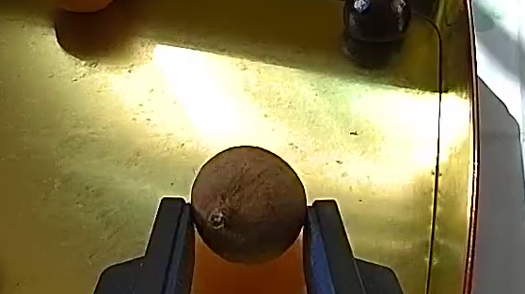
| the small brown fruit at (x=247, y=193) - width | 0.9 inches |
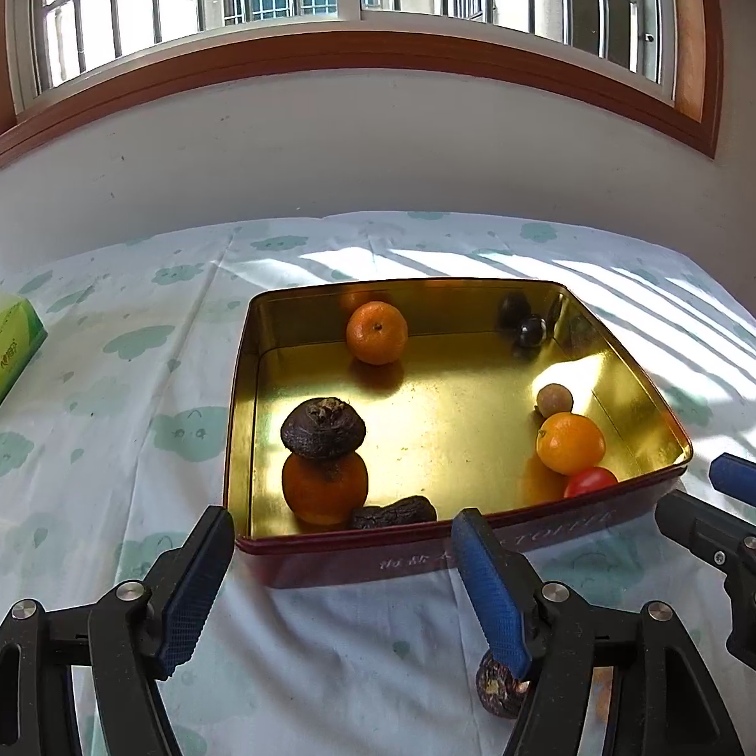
| the wrinkled dark fruit at (x=323, y=428) - width | 1.4 inches |
